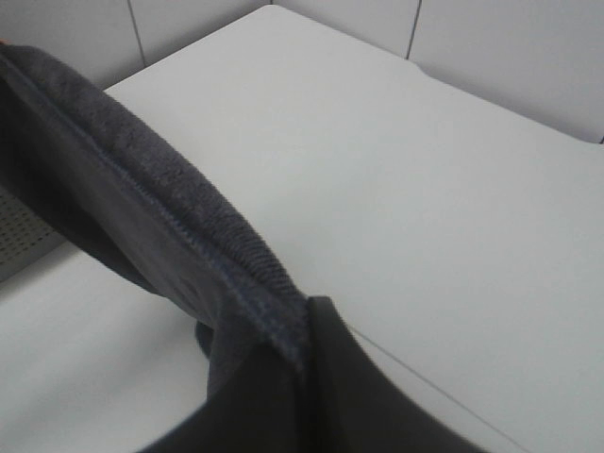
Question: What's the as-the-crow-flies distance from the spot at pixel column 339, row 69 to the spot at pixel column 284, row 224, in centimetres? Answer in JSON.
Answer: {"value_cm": 38.3}

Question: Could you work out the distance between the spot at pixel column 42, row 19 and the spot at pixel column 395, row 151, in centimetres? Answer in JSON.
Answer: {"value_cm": 57.7}

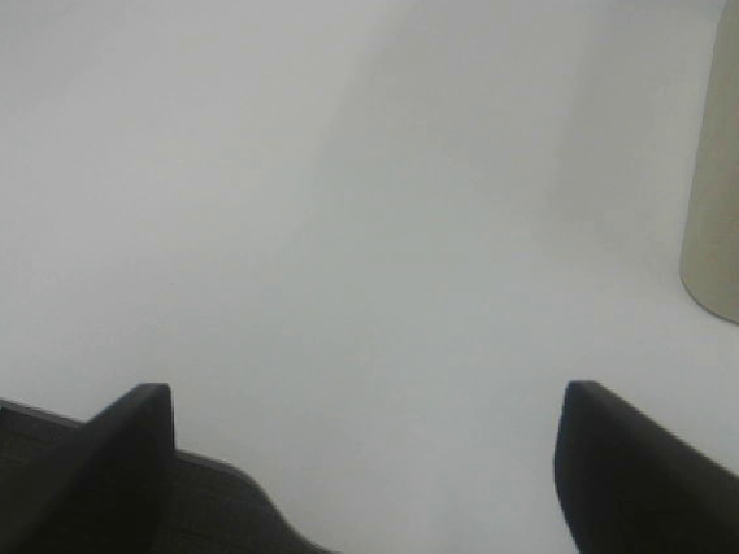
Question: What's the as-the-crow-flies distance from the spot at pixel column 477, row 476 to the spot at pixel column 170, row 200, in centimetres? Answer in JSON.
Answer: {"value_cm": 24.7}

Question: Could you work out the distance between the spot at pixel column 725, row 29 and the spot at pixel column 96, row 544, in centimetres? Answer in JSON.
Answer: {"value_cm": 53.0}

